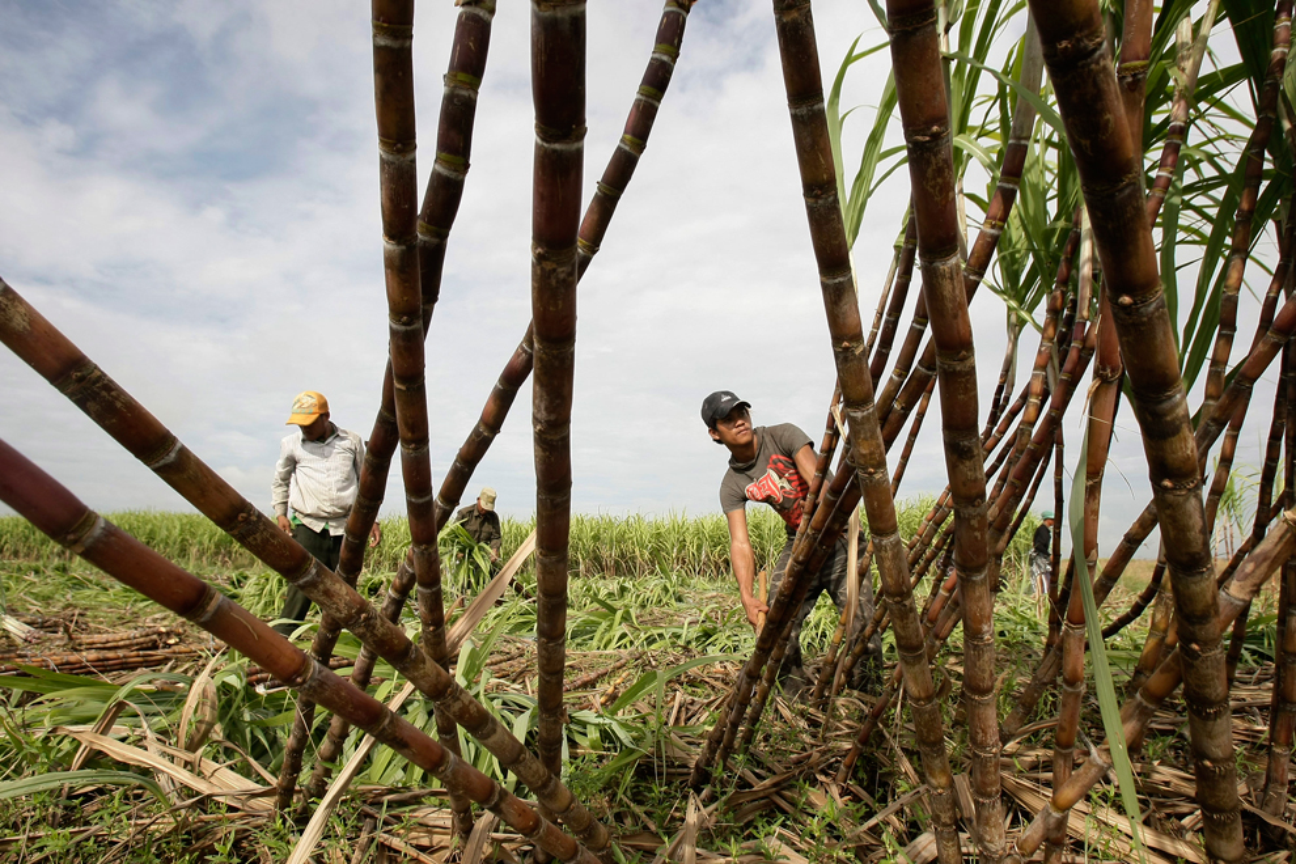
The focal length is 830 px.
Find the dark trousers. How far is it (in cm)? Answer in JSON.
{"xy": [838, 594], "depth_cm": 397.8}
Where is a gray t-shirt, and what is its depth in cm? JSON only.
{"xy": [769, 475], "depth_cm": 403.6}
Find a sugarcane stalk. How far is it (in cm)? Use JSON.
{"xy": [859, 399], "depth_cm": 145.5}
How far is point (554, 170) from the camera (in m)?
1.230
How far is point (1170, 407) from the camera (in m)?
1.298
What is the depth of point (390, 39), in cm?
134.3
